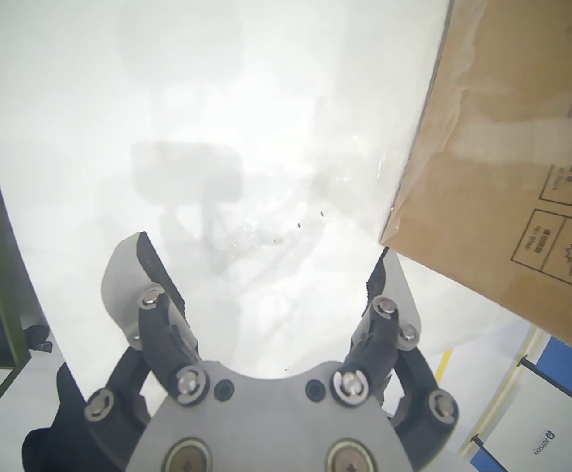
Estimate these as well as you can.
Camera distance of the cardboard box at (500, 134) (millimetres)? 126 mm
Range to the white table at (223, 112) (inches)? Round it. 5 in
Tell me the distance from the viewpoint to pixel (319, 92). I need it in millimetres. 152 mm
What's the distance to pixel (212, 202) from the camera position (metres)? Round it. 0.16 m
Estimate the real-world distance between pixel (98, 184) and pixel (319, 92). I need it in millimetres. 164 mm
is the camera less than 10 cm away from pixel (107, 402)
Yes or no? yes
